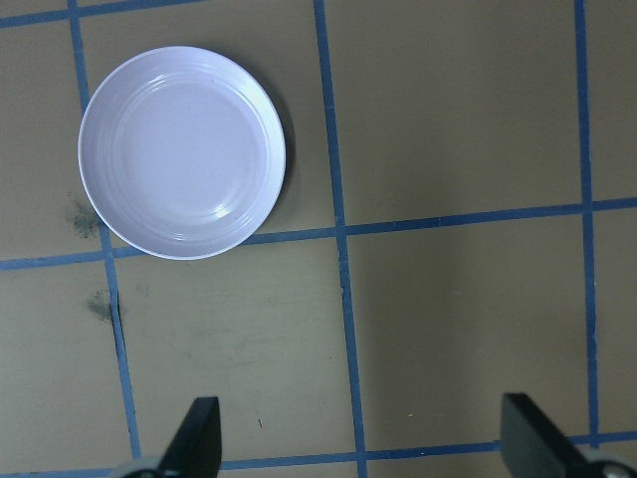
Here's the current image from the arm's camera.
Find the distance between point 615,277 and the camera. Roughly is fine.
46 cm.
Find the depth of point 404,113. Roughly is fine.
45 cm.
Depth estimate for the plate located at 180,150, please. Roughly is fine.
46 cm.
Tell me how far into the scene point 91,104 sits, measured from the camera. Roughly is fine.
43 cm.
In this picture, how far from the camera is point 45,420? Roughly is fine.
50 cm.
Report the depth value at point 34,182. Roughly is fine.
47 cm.
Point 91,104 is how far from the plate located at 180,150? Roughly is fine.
9 cm.
